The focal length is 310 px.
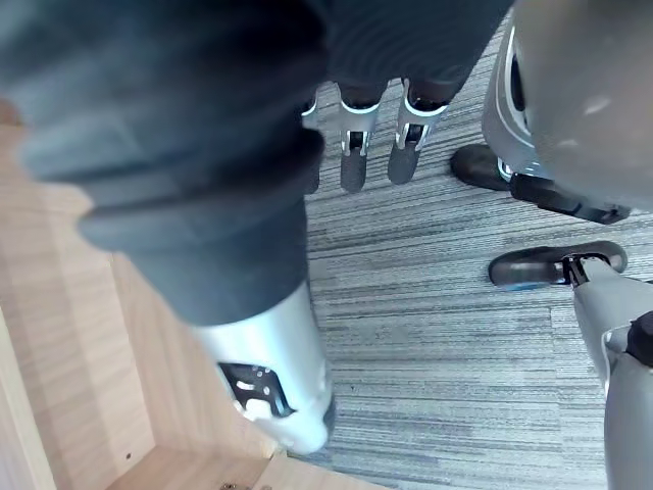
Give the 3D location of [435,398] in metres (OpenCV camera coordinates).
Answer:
(0.242, 0.291, 0.633)

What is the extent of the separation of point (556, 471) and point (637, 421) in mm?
554

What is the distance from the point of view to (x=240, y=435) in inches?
28.83

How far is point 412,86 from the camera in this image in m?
0.105

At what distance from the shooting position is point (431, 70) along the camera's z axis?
0.212ft

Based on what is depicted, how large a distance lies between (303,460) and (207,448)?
0.246 metres

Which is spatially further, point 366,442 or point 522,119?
point 366,442

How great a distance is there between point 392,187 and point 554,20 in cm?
49.6

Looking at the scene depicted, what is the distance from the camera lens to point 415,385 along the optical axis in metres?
0.643

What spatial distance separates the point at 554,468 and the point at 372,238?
0.552 m

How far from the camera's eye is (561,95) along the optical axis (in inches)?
4.53

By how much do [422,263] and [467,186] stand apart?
6.33 inches

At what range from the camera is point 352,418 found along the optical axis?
0.707 meters

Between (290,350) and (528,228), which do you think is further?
(528,228)

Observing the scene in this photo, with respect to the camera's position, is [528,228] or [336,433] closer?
[528,228]

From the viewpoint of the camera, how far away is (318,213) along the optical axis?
0.657m

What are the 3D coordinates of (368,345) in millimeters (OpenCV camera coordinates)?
(111, 192, 665)

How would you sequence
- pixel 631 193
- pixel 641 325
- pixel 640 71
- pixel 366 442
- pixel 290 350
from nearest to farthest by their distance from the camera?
pixel 290 350 → pixel 640 71 → pixel 631 193 → pixel 641 325 → pixel 366 442

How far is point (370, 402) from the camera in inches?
26.97

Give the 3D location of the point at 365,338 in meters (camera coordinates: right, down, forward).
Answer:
(0.105, 0.177, 0.666)

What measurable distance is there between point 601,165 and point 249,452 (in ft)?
2.740

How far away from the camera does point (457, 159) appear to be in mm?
537

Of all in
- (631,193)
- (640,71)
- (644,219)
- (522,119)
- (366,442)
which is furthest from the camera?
(366,442)
